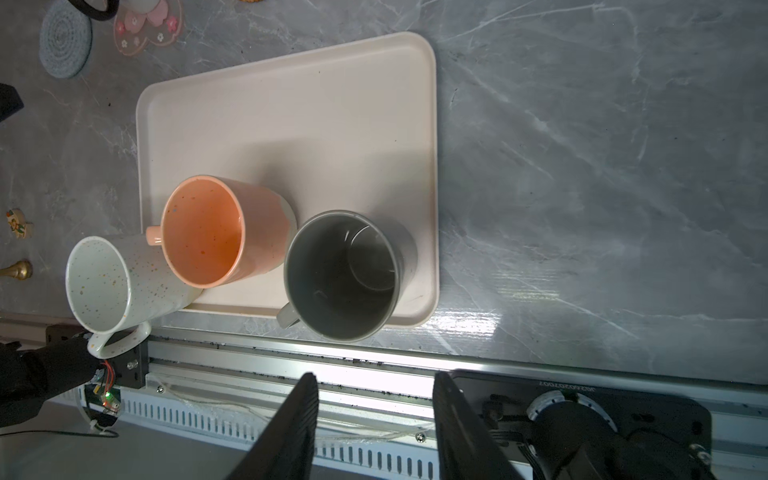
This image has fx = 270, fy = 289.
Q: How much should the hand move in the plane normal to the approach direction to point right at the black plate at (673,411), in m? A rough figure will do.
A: 0.24 right, 0.13 down
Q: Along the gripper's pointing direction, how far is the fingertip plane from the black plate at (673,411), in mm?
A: 69
